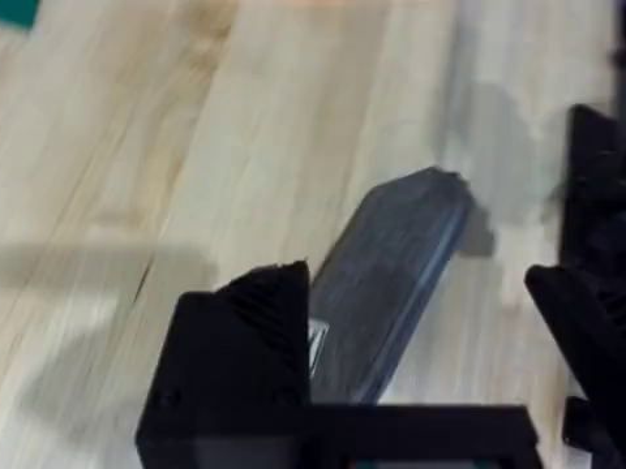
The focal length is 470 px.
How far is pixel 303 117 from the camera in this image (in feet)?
1.36

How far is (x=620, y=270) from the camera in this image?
1.628ft

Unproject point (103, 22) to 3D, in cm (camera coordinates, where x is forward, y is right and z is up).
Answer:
(36.5, -16.1, 16.3)

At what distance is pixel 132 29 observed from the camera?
1.223 ft

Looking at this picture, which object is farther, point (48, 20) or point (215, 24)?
point (215, 24)

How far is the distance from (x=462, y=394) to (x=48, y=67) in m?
0.42

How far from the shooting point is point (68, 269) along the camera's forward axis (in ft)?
1.05

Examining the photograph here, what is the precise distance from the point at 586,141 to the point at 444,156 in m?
0.19

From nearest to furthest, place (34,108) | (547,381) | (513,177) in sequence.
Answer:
1. (34,108)
2. (547,381)
3. (513,177)

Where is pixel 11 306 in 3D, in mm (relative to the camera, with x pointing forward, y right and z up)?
(305, -195, -47)

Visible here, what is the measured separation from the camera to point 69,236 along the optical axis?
32.5 cm

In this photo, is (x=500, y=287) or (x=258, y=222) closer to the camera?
(x=258, y=222)

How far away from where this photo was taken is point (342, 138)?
1.395 feet

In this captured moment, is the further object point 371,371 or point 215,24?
point 215,24

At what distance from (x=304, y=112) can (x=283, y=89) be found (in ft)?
0.09

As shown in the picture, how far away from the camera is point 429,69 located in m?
0.48

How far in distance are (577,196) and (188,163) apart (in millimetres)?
403

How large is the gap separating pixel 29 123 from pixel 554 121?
515mm

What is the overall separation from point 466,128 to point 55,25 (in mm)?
373

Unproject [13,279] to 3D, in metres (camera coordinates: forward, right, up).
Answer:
(0.308, -0.195, -0.029)

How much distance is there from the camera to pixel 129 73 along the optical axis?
1.196ft

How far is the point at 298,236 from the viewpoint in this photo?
1.278 feet

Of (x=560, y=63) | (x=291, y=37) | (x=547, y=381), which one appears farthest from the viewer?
(x=560, y=63)
